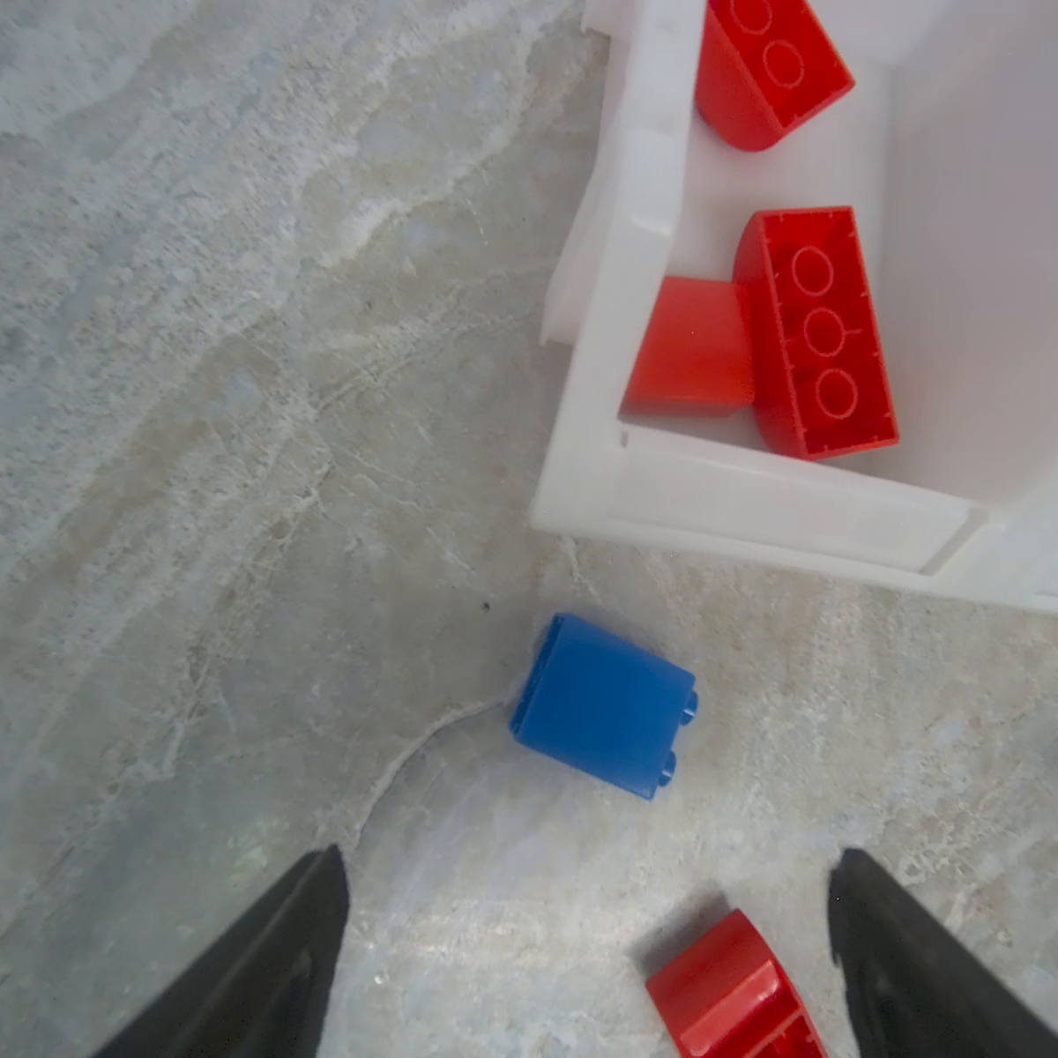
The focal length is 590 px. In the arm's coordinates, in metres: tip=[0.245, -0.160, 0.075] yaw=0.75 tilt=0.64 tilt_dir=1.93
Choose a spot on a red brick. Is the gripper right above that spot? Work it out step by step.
Red brick: pixel (730, 994)
Going straight down, the gripper lands at: (524, 771)
Error right in the image ~ 0.049 m
Error up in the image ~ -0.048 m
Image right, in the arm's axes = (cos(yaw), sin(yaw)) = (cos(0.75), sin(0.75)) = (0.732, 0.682)
Image up, in the arm's axes = (-sin(yaw), cos(yaw)) = (-0.682, 0.732)
Move = error right * image right + error up * image up = 0.049 * (0.732, 0.682) + (-0.048) * (-0.682, 0.732) = (0.069, -0.002) m
Target = tip + move = (0.245, -0.160) + (0.069, -0.002) = (0.314, -0.162) m
Length of the move = sqrt(0.069**2 + (-0.002)**2) = 0.069 m
Lined up (within 0.02 m)? 0.069 >= 0.02, so no
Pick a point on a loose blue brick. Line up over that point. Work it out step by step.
Loose blue brick: pixel (600, 706)
Going straight down, the gripper lands at: (524, 771)
Error right in the image ~ 0.016 m
Error up in the image ~ 0.018 m
Image right, in the arm's axes = (cos(yaw), sin(yaw)) = (cos(0.75), sin(0.75)) = (0.732, 0.682)
Image up, in the arm's axes = (-sin(yaw), cos(yaw)) = (-0.682, 0.732)
Move = error right * image right + error up * image up = 0.016 * (0.732, 0.682) + 0.018 * (-0.682, 0.732) = (-0.001, 0.024) m
Target = tip + move = (0.245, -0.160) + (-0.001, 0.024) = (0.244, -0.136) m
Length of the move = sqrt((-0.001)**2 + 0.024**2) = 0.024 m
Already lined up (within 0.02 m)? 0.024 >= 0.02, so no
